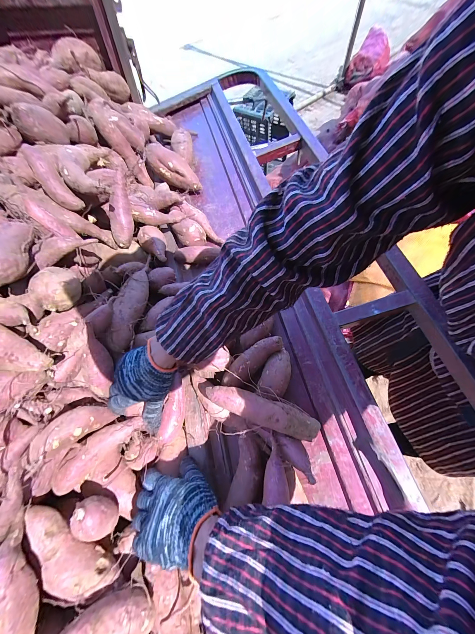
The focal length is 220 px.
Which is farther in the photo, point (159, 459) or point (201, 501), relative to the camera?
point (159, 459)

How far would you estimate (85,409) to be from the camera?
1.093 feet

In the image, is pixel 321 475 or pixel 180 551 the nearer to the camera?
pixel 180 551

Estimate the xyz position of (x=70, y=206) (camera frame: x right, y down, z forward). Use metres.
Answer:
(-0.312, -0.206, 0.420)

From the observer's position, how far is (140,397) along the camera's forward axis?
340 millimetres

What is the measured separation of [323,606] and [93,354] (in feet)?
1.25

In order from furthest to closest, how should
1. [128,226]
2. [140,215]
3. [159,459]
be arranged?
[140,215]
[128,226]
[159,459]

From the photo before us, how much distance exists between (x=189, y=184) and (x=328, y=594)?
769mm

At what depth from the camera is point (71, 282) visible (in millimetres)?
362

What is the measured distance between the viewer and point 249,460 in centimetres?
33.8

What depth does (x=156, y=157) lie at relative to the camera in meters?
0.62

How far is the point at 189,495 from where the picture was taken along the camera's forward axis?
287 millimetres

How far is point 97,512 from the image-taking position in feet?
0.94

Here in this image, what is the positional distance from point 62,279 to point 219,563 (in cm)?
41.1

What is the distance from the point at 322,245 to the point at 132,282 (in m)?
0.36

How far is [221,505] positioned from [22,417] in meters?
0.32

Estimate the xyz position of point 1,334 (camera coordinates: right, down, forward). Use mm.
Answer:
(-309, 23, 293)

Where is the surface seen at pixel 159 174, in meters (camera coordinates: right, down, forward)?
(-0.221, -0.407, 0.637)

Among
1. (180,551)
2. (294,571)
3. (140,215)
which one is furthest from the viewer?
(140,215)

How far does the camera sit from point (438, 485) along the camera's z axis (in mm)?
904

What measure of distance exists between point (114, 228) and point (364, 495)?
62.8 centimetres

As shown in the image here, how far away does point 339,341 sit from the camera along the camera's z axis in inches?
15.35

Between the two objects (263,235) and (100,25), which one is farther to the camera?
(100,25)
